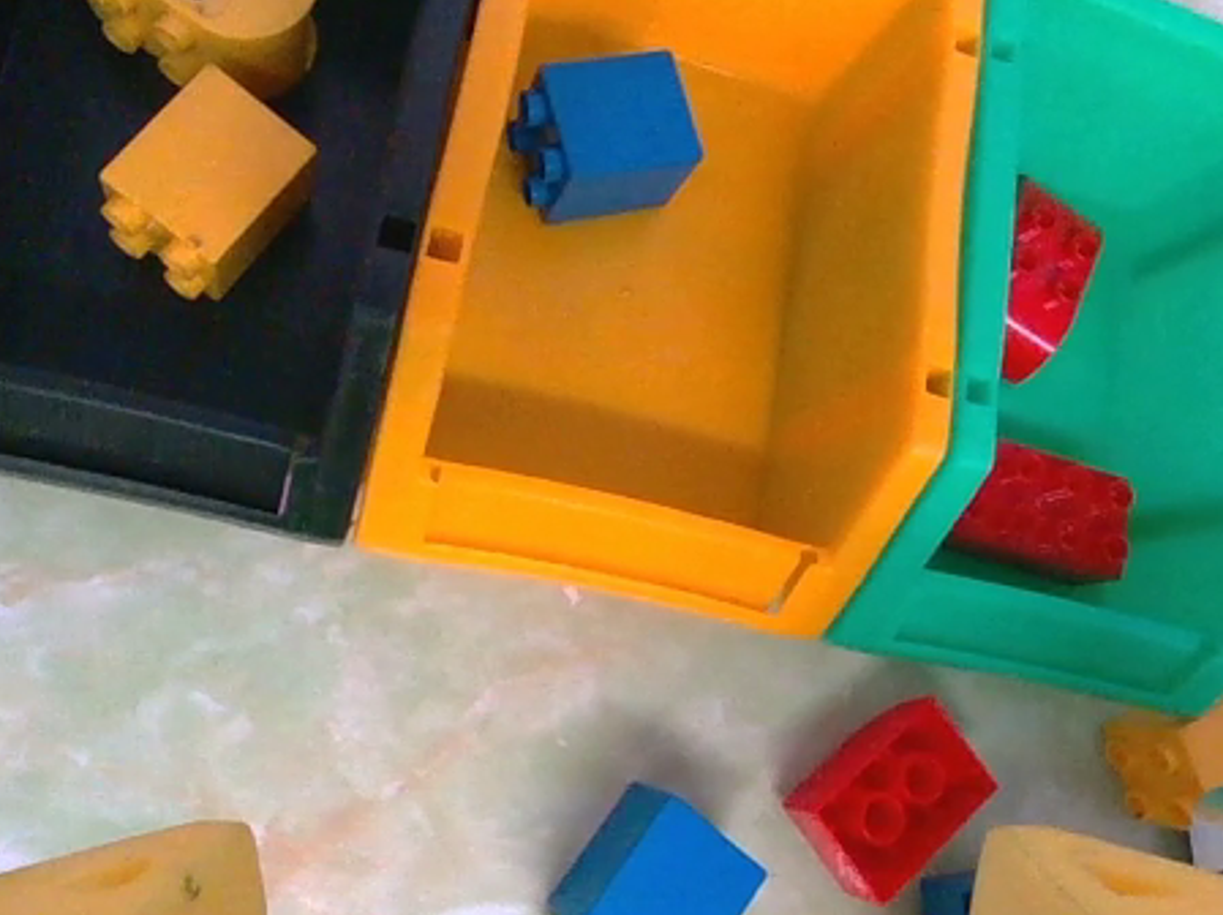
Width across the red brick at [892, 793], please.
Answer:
About 5 cm, judging by the image.
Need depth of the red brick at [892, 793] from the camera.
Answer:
Estimated at 29 cm.
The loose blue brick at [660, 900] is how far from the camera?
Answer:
Roughly 25 cm from the viewpoint.
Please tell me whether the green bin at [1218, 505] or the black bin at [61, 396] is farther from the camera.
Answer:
The green bin is further.
